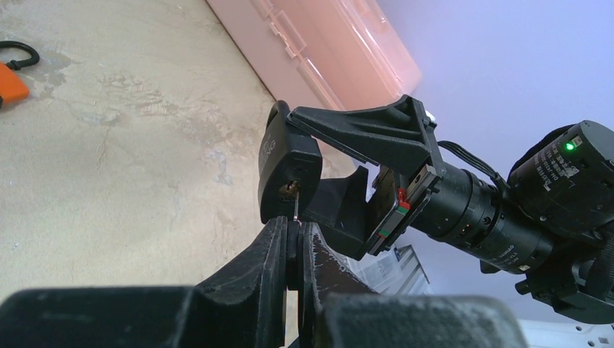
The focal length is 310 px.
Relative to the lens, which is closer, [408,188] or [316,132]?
[316,132]

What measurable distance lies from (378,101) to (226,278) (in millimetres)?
483

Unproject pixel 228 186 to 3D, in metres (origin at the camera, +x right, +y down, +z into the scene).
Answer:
(-0.120, 0.017, 0.455)

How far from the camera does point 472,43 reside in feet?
1.91

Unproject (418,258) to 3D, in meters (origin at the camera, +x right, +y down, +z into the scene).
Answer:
(0.256, 0.199, 0.746)

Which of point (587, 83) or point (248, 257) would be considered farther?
point (587, 83)

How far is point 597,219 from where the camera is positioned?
0.19m

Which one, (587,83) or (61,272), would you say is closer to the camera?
(61,272)

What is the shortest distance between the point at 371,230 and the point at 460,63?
1.719 ft

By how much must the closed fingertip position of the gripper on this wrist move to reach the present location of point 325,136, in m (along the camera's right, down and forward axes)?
(0.016, -0.047, 0.035)

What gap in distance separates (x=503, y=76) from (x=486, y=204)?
1.517 ft

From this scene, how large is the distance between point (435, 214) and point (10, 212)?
361 mm

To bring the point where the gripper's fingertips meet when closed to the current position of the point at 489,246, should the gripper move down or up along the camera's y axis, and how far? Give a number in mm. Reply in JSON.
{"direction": "down", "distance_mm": 27}

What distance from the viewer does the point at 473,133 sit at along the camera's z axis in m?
0.62

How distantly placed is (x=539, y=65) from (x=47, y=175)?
28.38 inches

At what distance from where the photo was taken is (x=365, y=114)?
21.6 centimetres

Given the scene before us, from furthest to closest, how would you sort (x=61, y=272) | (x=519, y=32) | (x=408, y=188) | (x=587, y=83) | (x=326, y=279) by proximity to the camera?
1. (x=519, y=32)
2. (x=587, y=83)
3. (x=61, y=272)
4. (x=408, y=188)
5. (x=326, y=279)

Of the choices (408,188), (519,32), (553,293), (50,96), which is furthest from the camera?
(519,32)

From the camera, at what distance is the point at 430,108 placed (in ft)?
2.14

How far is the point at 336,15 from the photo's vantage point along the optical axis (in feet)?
1.58

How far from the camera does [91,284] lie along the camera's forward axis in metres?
0.30

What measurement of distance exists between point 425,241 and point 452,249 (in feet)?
0.20

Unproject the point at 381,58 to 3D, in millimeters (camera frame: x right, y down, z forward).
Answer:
(111, -184, 492)

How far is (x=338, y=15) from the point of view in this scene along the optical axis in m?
0.48

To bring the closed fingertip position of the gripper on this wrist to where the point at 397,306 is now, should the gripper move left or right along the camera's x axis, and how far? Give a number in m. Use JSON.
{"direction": "right", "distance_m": 0.016}

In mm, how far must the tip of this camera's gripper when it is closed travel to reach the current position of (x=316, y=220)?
67

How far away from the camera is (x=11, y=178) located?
0.938 feet
